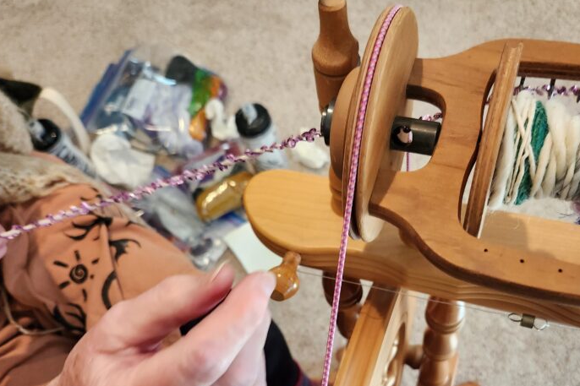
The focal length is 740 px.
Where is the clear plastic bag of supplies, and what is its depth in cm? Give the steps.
Pixel: (155, 102)
Endpoints: (89, 99), (222, 99)
Span in the image = 222 - 89 = 133 px
Physical span ≈ 23.5 cm
Distance from the camera = focal length * physical span / span in the image = 740 * 23.5 / 133 = 130.8 cm
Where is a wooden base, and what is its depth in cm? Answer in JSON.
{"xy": [411, 270], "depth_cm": 59.6}
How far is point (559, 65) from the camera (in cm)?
53.1
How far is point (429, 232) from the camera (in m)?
0.499
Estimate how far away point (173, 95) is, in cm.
130.8
